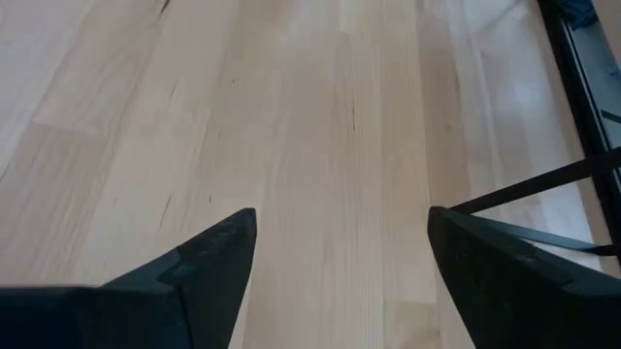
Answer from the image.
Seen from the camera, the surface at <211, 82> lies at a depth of 23.3 cm.
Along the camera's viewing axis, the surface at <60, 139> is 18.3 cm out.
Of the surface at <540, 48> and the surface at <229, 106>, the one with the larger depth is the surface at <540, 48>.
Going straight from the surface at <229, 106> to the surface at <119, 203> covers 9.8 cm.
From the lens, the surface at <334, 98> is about 27.1 cm away.
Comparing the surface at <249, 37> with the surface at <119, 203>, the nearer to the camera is the surface at <119, 203>.
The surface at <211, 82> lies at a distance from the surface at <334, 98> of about 10.1 cm.
